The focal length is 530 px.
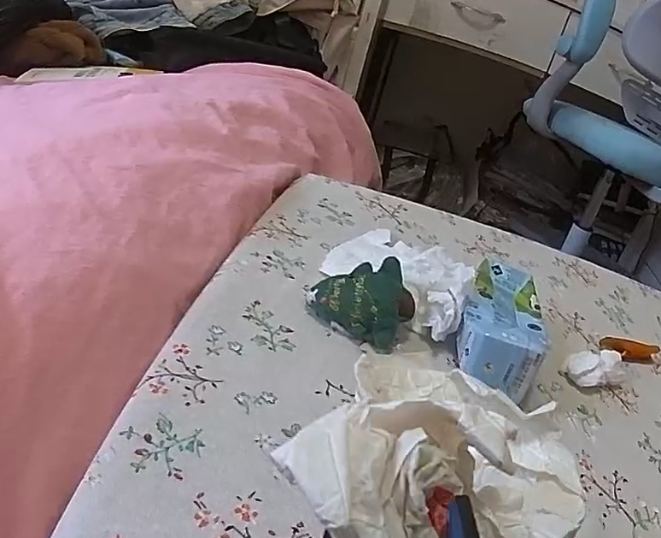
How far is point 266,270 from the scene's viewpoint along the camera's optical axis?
0.403 m

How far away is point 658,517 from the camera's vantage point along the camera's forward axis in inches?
10.10

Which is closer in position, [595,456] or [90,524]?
[90,524]

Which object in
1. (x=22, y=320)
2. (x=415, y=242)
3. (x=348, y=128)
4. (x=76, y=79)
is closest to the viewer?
(x=22, y=320)

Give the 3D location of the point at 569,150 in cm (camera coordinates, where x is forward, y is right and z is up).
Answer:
(165.7, 79.7, 44.0)

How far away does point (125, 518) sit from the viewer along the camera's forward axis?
20.0cm

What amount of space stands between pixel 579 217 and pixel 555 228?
36.8 cm

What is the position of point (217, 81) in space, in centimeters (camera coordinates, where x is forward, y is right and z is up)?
(66.9, -15.5, 25.6)

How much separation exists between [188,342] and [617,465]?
290 mm

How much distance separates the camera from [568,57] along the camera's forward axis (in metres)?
0.856

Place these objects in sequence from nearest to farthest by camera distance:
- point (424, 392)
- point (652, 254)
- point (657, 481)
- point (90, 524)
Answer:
1. point (424, 392)
2. point (90, 524)
3. point (657, 481)
4. point (652, 254)

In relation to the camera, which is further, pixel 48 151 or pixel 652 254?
pixel 652 254

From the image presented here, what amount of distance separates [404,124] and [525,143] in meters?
0.410

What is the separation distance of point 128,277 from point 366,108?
119.1 cm

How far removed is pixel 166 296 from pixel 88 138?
196mm

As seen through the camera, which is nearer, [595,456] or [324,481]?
[324,481]

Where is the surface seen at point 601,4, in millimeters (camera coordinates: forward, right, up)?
(781, 457, 512)

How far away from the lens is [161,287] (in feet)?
1.115

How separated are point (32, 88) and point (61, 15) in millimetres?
314

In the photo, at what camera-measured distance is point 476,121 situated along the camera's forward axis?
172.6 cm

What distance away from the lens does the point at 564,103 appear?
0.966 meters

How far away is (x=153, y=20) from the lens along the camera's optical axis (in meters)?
0.859

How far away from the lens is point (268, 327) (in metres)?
0.344
